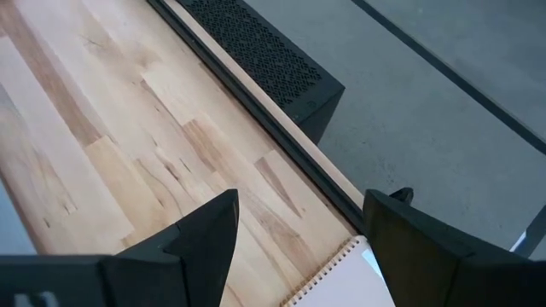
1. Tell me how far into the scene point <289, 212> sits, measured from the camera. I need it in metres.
around 0.385 m
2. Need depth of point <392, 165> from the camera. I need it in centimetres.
around 135.7 cm
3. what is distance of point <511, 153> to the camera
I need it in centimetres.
around 143.1 cm
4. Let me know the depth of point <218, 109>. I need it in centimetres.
around 44.0 cm
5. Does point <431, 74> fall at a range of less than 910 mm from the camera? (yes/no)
no
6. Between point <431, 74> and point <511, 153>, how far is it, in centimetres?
around 59.1 cm
